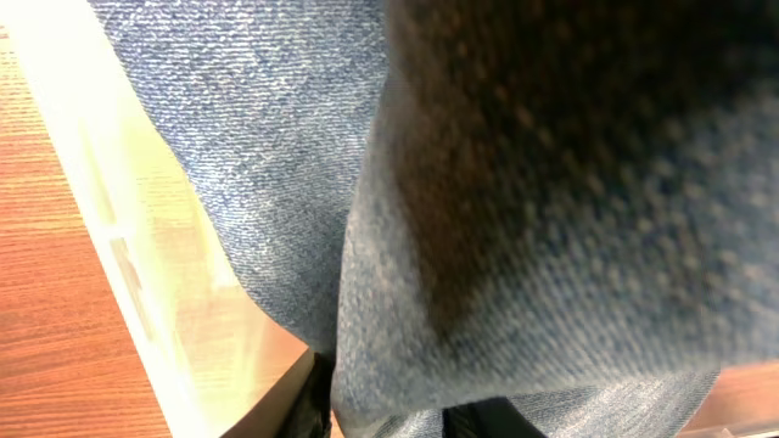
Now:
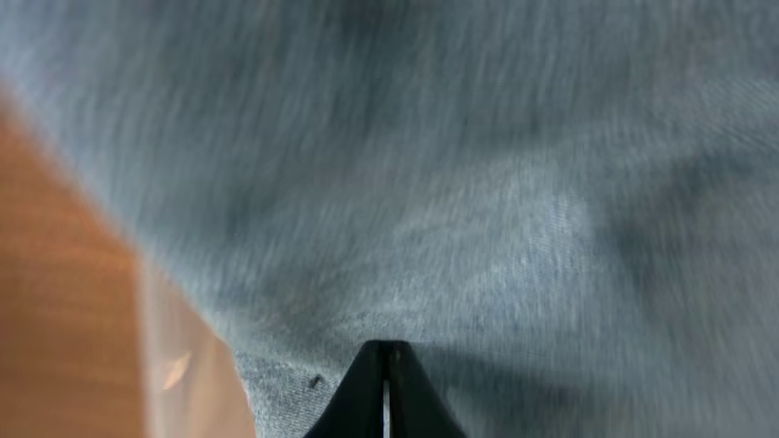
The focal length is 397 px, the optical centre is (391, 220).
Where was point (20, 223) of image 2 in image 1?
out of view
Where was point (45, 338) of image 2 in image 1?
out of view
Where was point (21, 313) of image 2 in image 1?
out of view
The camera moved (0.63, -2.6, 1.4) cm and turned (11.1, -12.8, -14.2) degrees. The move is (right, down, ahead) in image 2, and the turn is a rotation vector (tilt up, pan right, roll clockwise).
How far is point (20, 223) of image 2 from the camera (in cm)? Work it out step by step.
Same point in image 1: out of view, so can't triangulate
Estimated depth ≈ 24.6 cm
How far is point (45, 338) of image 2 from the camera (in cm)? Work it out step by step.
Same point in image 1: out of view, so can't triangulate
Estimated depth ≈ 27.2 cm
